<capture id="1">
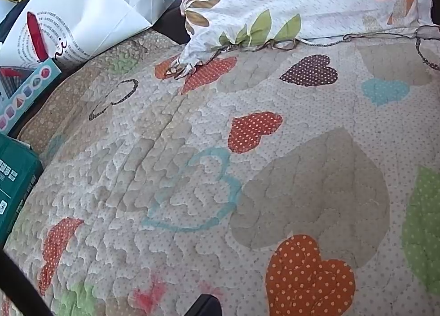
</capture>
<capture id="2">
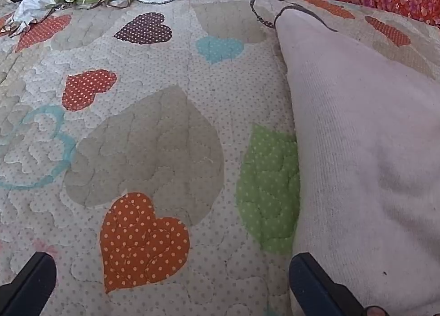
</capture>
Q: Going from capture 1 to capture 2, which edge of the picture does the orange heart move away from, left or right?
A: right
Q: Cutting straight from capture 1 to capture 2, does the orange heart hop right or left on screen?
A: left
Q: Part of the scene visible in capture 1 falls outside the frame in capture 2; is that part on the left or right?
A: left
